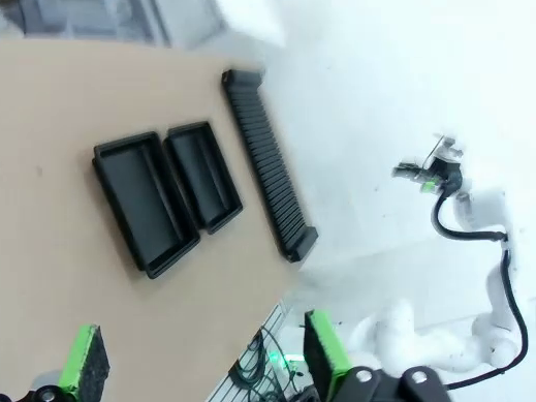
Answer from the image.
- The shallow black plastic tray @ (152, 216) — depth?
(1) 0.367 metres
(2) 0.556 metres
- 2
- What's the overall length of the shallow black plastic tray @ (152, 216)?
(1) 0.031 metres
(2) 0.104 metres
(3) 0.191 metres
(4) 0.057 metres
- 3
